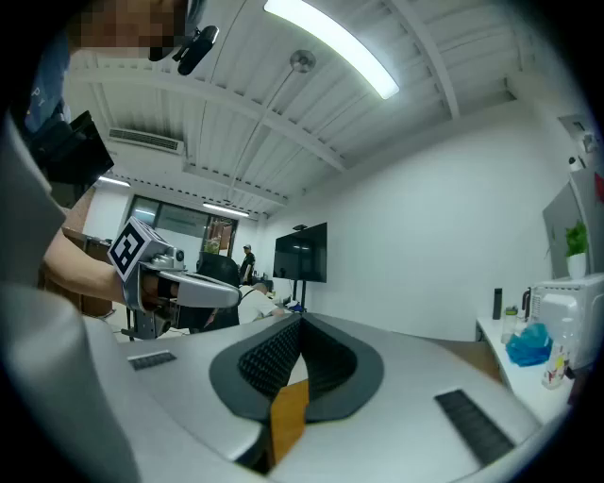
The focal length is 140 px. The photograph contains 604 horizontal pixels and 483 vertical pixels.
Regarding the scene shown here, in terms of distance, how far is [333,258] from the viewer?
1.859 m

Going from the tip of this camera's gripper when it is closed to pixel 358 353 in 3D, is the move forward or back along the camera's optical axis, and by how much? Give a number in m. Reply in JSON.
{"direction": "back", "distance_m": 0.050}

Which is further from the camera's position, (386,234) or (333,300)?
(333,300)

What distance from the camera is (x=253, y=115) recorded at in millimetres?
1197

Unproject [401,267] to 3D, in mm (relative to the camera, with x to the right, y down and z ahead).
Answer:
(926, 255, 1145)

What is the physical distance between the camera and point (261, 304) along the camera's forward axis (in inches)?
55.47

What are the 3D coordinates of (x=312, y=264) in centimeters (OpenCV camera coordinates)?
(13.2, 28.5, 161.4)

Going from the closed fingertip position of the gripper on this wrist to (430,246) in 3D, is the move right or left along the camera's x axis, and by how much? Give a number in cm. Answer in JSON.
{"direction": "right", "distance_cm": 110.9}

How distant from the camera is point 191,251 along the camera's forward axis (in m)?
3.166

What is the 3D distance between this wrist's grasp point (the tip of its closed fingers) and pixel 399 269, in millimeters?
1416

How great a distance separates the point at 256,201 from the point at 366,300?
3239 mm

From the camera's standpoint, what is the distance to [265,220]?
412.4 centimetres

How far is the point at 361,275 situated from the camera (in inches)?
57.85

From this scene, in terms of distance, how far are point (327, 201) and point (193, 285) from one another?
2226mm

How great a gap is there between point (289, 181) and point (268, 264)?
1989 mm

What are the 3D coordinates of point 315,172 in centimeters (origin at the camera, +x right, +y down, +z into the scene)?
(24.8, -117.8, 232.3)

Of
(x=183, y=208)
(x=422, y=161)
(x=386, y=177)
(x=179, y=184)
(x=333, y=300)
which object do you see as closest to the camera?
(x=422, y=161)

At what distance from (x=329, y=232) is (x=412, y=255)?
44.60 inches

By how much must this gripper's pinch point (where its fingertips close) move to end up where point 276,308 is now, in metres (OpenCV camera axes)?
(-0.271, 0.696, 1.355)

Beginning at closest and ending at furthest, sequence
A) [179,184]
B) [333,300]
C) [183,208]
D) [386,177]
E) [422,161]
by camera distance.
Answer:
[422,161]
[386,177]
[333,300]
[179,184]
[183,208]

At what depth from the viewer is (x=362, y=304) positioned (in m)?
1.376

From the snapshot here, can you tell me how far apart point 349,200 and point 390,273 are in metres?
1.063

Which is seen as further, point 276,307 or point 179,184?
point 179,184

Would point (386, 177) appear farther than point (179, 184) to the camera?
No

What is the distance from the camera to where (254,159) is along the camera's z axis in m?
2.102

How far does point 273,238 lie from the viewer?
11.453 feet

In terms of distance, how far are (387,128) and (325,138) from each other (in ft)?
2.648
